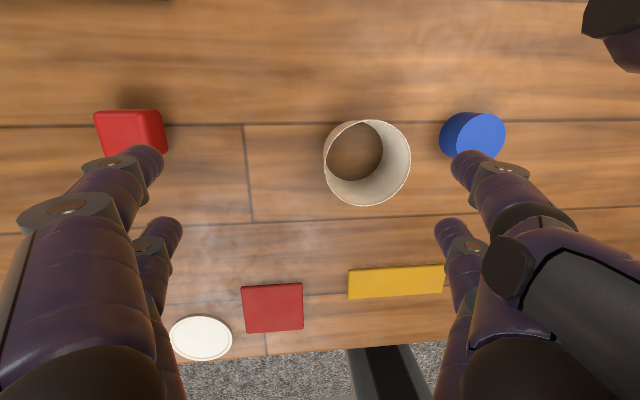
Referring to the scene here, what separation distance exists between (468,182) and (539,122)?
1.160 feet

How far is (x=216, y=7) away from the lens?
285 millimetres

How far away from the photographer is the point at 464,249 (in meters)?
0.14

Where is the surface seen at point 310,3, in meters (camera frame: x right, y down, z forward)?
(-0.011, -0.220, 0.292)

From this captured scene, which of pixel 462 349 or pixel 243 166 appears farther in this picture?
pixel 243 166

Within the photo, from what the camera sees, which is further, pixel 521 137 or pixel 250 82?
pixel 521 137

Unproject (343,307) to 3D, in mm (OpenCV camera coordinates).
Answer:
(41, 189, 459)

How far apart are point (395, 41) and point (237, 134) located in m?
0.23

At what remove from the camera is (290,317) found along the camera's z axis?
0.45 m

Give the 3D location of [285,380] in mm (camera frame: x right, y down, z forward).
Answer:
(-212, 1110, 1608)

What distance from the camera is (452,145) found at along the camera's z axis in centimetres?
33.3

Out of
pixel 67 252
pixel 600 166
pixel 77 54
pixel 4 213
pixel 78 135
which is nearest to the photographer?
pixel 67 252

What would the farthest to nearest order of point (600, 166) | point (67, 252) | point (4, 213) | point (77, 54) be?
point (600, 166) → point (4, 213) → point (77, 54) → point (67, 252)

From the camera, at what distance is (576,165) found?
0.40 meters

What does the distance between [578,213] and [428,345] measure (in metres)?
1.49

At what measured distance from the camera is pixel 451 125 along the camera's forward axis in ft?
1.12

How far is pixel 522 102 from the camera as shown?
356mm

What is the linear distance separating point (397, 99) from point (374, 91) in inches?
1.29

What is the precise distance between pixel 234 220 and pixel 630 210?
652 mm

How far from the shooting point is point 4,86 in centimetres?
29.3

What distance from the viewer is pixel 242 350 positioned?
474 millimetres

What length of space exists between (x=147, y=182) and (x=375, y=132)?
0.29 meters

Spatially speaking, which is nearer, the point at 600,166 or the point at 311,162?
the point at 311,162
